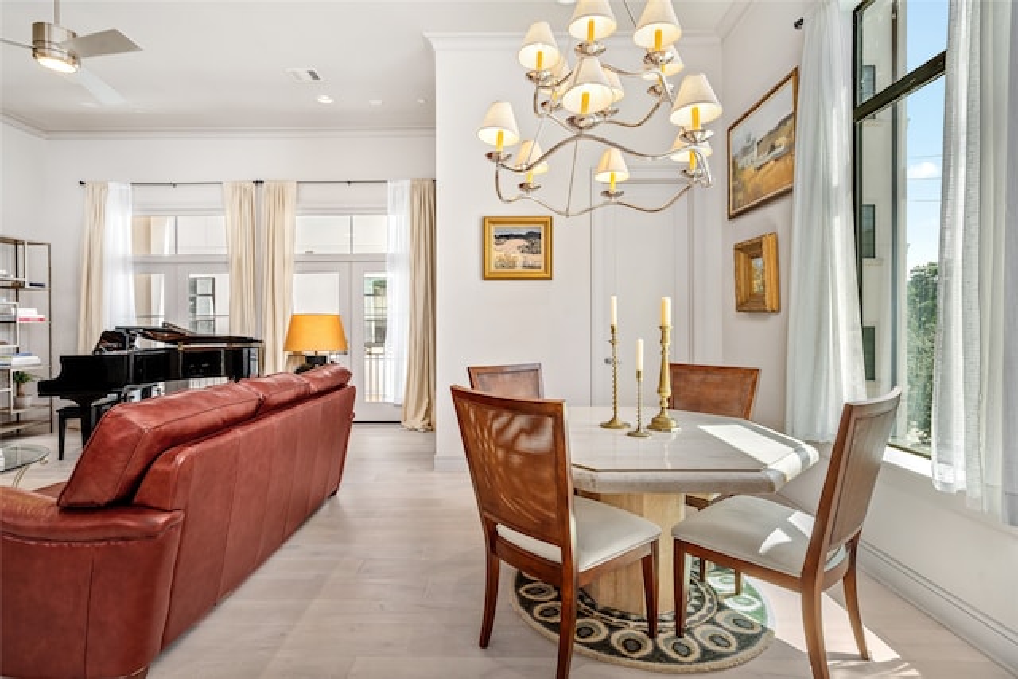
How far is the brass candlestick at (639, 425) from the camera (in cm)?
201.2
